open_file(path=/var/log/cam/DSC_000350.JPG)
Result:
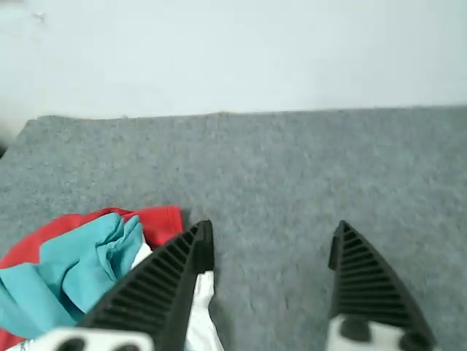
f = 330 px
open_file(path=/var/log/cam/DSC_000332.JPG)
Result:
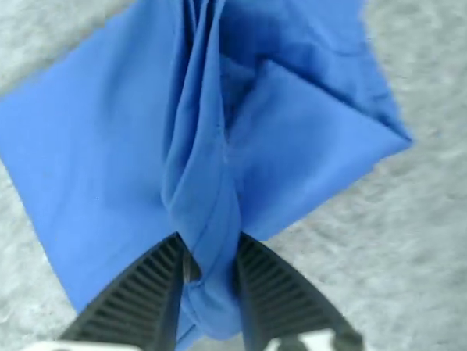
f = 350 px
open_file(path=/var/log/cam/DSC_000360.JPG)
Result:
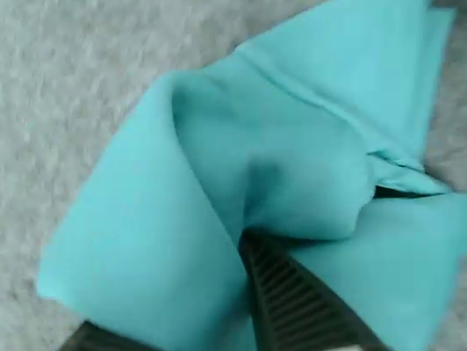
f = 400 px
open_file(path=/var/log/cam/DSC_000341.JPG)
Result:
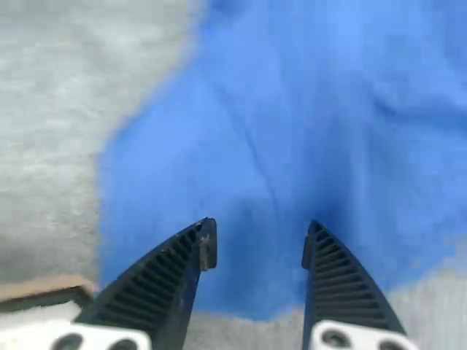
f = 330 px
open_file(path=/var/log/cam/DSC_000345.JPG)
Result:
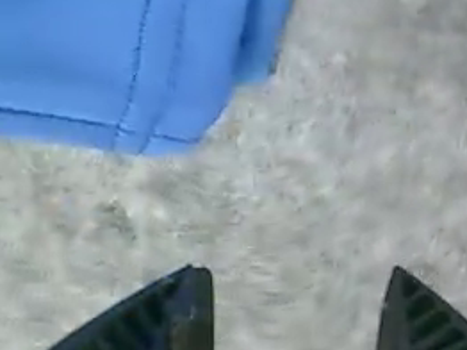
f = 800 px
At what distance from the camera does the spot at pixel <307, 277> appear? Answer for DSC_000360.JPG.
10.5 centimetres
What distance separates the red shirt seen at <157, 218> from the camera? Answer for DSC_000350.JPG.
41.3 centimetres
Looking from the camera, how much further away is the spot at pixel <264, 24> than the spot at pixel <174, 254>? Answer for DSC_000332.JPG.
5.3 centimetres
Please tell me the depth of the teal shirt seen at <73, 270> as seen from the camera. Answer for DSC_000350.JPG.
30.7 centimetres
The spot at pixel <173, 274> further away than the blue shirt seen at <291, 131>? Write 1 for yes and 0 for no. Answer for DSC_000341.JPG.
0
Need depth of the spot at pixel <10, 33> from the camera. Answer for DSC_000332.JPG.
18.4 centimetres
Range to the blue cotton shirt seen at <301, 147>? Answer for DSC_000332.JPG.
16.7 centimetres
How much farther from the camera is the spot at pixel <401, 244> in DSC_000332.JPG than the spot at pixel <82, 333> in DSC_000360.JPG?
11.3 centimetres
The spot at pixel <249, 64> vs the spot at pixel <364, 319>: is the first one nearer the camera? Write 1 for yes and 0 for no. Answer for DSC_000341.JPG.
0
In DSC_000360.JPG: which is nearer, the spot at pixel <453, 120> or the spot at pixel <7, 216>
the spot at pixel <453, 120>
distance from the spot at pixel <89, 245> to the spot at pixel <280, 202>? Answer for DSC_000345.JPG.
4.5 centimetres
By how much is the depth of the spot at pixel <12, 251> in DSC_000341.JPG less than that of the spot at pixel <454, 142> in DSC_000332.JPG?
3.4 centimetres
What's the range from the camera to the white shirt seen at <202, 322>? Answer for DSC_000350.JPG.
33.4 centimetres
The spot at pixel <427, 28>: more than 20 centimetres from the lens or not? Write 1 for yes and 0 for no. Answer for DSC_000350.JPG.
1
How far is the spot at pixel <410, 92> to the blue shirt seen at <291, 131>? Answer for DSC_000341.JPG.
6.8 centimetres
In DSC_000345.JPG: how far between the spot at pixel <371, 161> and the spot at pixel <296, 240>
2.5 centimetres
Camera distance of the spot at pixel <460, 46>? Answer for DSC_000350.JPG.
46.3 centimetres
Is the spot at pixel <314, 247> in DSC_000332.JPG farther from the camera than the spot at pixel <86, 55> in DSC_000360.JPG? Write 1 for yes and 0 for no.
0
